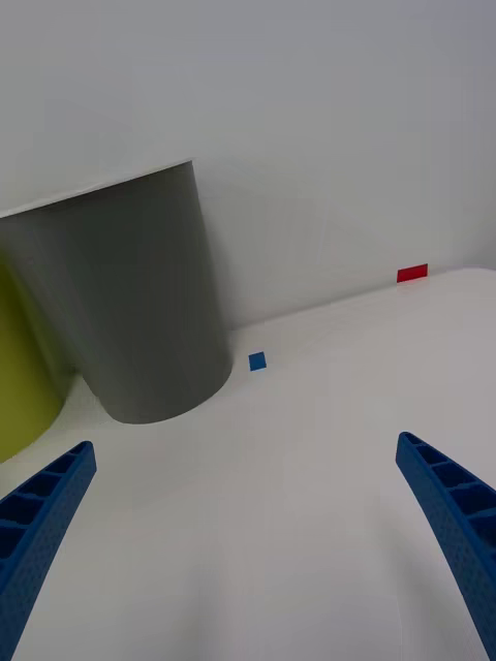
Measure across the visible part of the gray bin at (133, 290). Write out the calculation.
Real span ≈ 15.6 cm
Opposite edges: (53, 327), (212, 279)
Span in pixels = √((212 − 53)² + (327 − 279)²) = 166 px
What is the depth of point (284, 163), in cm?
48.2
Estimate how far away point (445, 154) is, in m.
0.50
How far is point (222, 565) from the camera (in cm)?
25.5
